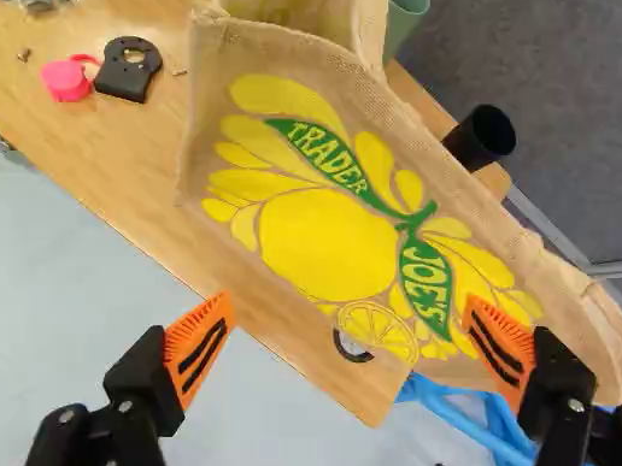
- Between pixel [621, 346] and pixel [30, 134], how far is it, in inches?
- 28.8 inches
- how far pixel [458, 107] from pixel [382, 124]
Use inches.
- 22.2 inches
- Estimate the distance that separates pixel [240, 355] and pixel [600, 418]. Use inches.
- 43.0 inches
- Is pixel [30, 134] more remote from the camera than pixel [600, 418]? (yes/no)
- yes
- Looking at this photo, what's the depth of pixel [621, 346], in inches?
- 9.0 inches
- what depth is pixel [516, 281] at
Use inches.
- 8.9 inches
- In terms of distance from the camera, does pixel [382, 124] exceed pixel [458, 107]? (yes/no)
- no
